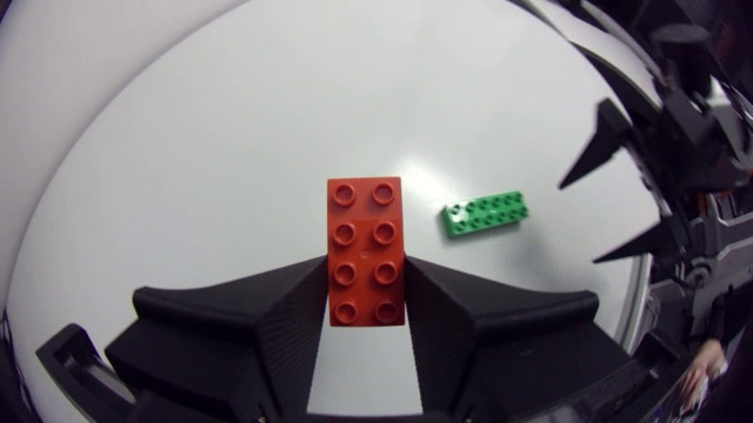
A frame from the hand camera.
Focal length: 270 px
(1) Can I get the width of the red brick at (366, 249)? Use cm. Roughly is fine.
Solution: ~3 cm
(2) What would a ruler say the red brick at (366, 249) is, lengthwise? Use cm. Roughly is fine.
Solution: ~6 cm
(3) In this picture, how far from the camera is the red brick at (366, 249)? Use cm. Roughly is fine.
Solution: ~11 cm
